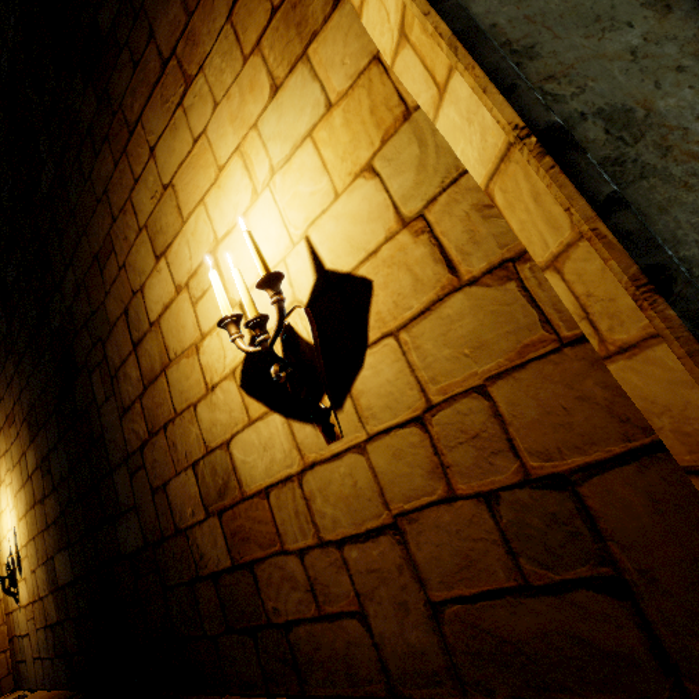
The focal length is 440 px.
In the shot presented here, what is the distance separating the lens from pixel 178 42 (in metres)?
2.69

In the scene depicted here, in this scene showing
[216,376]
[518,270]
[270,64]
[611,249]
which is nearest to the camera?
[611,249]

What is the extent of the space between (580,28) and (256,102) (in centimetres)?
150

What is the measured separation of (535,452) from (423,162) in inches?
42.5

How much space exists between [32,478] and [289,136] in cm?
520

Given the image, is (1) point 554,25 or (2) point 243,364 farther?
(2) point 243,364

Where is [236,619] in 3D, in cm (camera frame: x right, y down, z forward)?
(-65, 154, 247)

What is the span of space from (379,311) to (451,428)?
53 cm

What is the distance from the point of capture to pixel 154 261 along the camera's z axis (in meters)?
2.96

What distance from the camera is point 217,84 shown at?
244cm

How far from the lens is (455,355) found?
1.59 meters

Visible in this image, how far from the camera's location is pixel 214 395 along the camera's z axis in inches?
99.5

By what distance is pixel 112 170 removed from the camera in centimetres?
334

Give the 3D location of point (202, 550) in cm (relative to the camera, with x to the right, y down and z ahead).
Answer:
(-92, 125, 267)

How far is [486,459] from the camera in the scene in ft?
5.04

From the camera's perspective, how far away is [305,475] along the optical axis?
2066 millimetres

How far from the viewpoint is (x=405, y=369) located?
1727 mm

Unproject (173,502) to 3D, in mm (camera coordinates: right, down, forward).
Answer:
(-1189, 1025, 2871)

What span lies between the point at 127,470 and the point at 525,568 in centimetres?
296

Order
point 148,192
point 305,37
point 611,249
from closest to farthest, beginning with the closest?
point 611,249 < point 305,37 < point 148,192

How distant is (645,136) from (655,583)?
3.86 ft

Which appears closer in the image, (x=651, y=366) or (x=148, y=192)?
(x=651, y=366)
